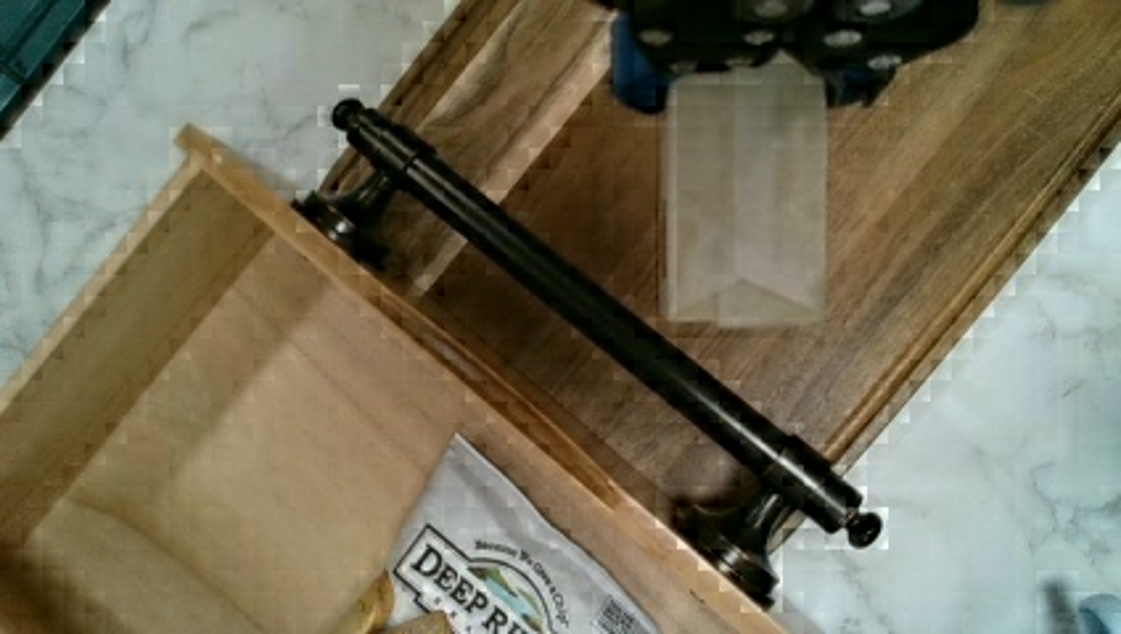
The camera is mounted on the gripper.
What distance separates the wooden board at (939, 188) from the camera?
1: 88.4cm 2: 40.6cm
2: 40.6cm

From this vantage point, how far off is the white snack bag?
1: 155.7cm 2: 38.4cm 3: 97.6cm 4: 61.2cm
2: 38.4cm

